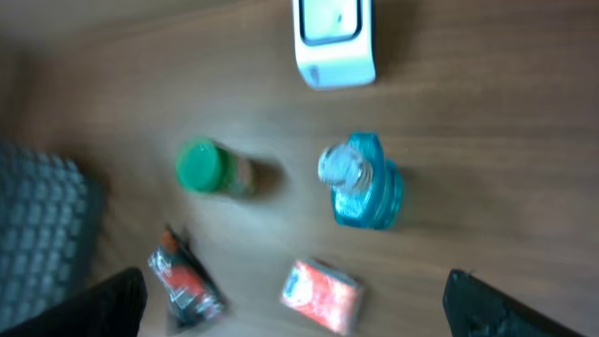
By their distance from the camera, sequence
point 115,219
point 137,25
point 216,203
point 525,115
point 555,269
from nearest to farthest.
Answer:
point 555,269
point 525,115
point 216,203
point 115,219
point 137,25

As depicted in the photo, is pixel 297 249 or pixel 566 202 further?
pixel 297 249

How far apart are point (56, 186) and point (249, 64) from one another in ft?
1.143

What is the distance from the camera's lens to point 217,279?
0.416 metres

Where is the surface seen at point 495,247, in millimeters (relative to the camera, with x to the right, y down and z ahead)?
(196, 79, 310)

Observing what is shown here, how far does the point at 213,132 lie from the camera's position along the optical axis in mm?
472

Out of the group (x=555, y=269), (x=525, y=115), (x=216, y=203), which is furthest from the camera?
(x=216, y=203)

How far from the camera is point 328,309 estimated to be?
0.325 metres

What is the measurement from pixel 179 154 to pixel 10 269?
274 mm

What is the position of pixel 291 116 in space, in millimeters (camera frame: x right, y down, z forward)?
(-11, -71, 427)

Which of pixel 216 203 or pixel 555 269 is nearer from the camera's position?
pixel 555 269

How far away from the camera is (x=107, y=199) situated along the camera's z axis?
52.6cm

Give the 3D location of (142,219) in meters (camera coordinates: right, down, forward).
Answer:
(-0.249, 0.080, 0.486)

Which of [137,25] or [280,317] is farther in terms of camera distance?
[137,25]

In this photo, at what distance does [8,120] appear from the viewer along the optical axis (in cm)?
70.2

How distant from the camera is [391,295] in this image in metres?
0.335

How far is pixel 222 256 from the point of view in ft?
1.379

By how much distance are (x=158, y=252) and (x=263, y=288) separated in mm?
156

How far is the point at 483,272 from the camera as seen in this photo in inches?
12.18

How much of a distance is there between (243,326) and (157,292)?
0.491ft

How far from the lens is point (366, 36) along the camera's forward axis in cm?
33.8

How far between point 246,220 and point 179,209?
0.393 ft

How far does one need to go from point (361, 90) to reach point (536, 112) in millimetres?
188
